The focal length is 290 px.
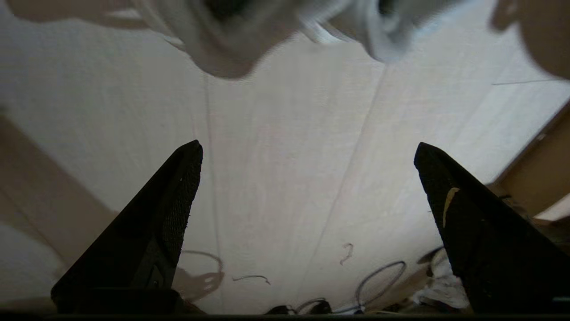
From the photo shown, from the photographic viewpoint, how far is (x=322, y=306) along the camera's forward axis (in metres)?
0.916

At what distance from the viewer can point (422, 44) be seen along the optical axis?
1.017ft

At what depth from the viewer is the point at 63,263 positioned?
0.380m

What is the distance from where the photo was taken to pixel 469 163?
0.561 m

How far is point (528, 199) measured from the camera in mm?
568

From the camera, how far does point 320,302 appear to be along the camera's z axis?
2.933ft

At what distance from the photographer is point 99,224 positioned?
35.0 centimetres

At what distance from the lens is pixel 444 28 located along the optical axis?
30.4 centimetres

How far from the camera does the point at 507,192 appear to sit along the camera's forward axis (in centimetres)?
61.8
